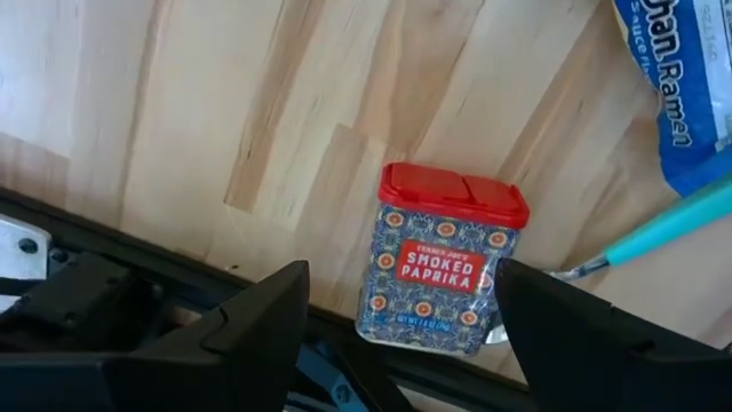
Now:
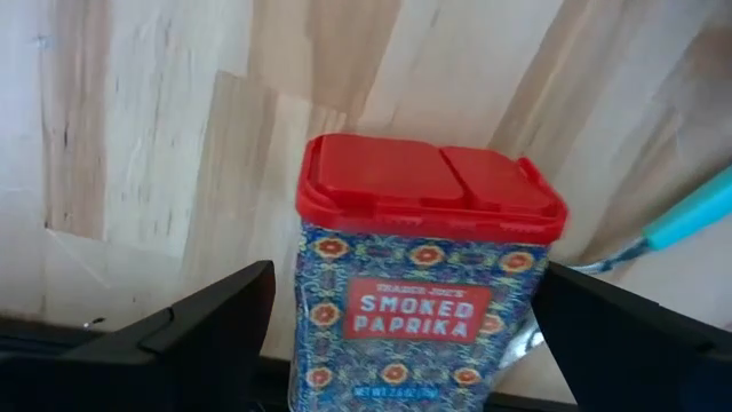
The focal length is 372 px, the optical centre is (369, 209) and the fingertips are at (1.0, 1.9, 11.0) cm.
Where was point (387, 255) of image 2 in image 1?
[424, 226]
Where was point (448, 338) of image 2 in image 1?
[457, 287]
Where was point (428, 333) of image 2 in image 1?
[445, 283]
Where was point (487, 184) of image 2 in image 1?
[483, 194]
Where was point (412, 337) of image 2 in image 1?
[435, 284]
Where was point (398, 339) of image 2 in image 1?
[427, 284]
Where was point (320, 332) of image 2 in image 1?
[382, 272]
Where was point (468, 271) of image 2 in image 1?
[470, 242]
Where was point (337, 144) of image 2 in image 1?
[402, 167]
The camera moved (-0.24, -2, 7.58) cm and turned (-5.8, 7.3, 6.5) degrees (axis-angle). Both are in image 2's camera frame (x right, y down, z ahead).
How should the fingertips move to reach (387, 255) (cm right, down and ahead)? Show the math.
In image 1: (424, 226)
Lens distortion: small
Without the rotation = (424, 226) rotated by (5.8, -7.3, -6.5) degrees = (376, 185)
Parallax in y = 185 - 255 = -70 px
Pixels from centre = 185 - 209 = -24 px
Depth = (focal length · move down - pixels from centre · move ahead) / parallax = (372 · (-2) - (-24) · 7.58) / (-70) = (-744 - (-181.92)) / (-70) = -562.08 / (-70) = 8.0 cm
Right of the camera = (x - centre x) · depth / focal length = (387 - 369) · 8.0 / 372 = 0.4 cm
Down from the camera = (y - centre y) · depth / focal length = (255 - 209) · 8.0 / 372 = 1.0 cm
Offset = (right, down, depth) - fingertips = (0.4, 1.0, 8.0) - (1.0, 1.9, 11.0) = (-0.6, -0.9, -3.0) cm
Would the fingertips close on that exact spot? no
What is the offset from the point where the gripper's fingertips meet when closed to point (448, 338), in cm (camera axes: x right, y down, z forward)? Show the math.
In image 1: (457, 287)
Lens distortion: small
Without the rotation = (457, 287) rotated by (5.8, -7.3, -6.5) degrees = (413, 240)
Parallax in y = 240 - 338 = -98 px
Pixels from centre = 240 - 209 = 31 px
Depth = (focal length · move down - pixels from centre · move ahead) / parallax = (372 · (-2) - 31 · 7.58) / (-98) = (-744 - 234.98) / (-98) = -978.98 / (-98) = 10.0 cm
Right of the camera = (x - centre x) · depth / focal length = (448 - 369) · 10.0 / 372 = 2.1 cm
Down from the camera = (y - centre y) · depth / focal length = (338 - 209) · 10.0 / 372 = 3.5 cm
Offset = (right, down, depth) - fingertips = (2.1, 3.5, 10.0) - (1.0, 1.9, 11.0) = (1.1, 1.6, -1.0) cm
Would the fingertips close on that exact spot? maybe
